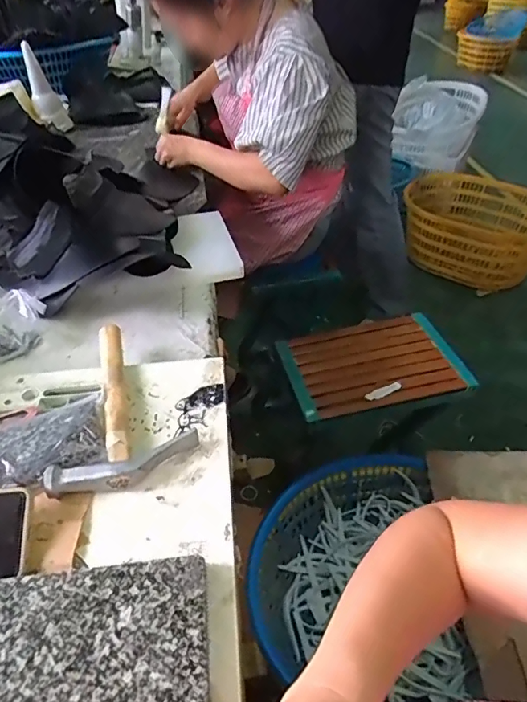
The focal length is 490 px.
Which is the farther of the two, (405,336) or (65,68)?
(65,68)

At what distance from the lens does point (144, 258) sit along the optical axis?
2.337 feet

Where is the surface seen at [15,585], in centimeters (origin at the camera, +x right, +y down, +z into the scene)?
(-19.1, 18.0, 37.4)

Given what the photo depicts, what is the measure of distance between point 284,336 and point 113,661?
138.2cm

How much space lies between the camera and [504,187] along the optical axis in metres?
2.177

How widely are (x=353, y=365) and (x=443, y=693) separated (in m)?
0.578

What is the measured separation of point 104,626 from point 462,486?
2.727 ft

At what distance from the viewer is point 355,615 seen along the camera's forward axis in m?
0.258

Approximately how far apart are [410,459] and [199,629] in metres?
0.777

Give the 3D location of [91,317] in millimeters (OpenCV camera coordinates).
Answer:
(-264, -51, 744)

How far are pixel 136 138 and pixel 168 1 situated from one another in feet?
1.254

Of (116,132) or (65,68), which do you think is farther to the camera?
(65,68)

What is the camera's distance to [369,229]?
1.606 m

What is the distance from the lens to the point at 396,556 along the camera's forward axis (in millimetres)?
309

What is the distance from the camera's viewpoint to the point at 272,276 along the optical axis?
1.225 meters

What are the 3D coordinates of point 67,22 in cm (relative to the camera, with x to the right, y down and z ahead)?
(-60.6, -101.3, 149.8)

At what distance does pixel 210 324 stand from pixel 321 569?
58.4 centimetres

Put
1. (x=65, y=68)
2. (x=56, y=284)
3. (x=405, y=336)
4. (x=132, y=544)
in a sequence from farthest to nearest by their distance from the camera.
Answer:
1. (x=65, y=68)
2. (x=405, y=336)
3. (x=56, y=284)
4. (x=132, y=544)

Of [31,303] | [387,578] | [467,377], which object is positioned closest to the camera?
[387,578]

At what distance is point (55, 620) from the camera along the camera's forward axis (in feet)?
1.160

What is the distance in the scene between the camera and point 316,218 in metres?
1.169

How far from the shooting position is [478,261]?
199.2 centimetres

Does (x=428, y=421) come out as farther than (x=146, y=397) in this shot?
Yes
